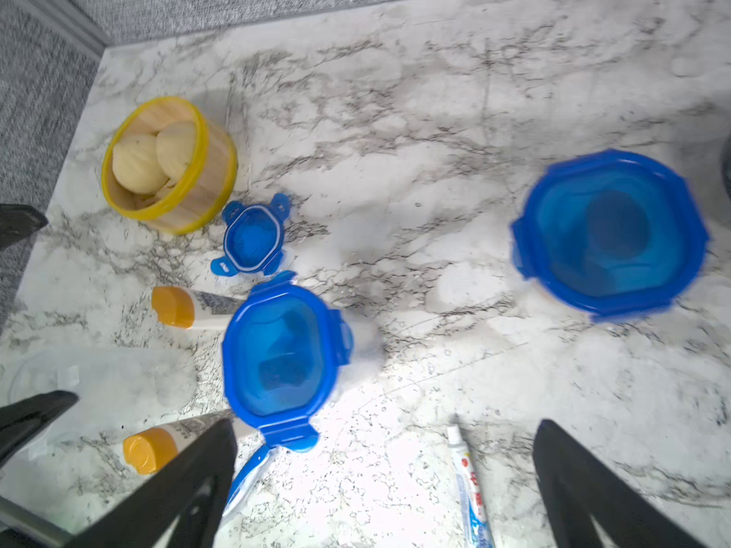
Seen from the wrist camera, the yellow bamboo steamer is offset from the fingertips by 235 mm left.
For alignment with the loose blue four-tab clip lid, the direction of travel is left.
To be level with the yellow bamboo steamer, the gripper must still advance 334 mm.
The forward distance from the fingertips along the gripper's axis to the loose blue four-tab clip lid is 312 mm.
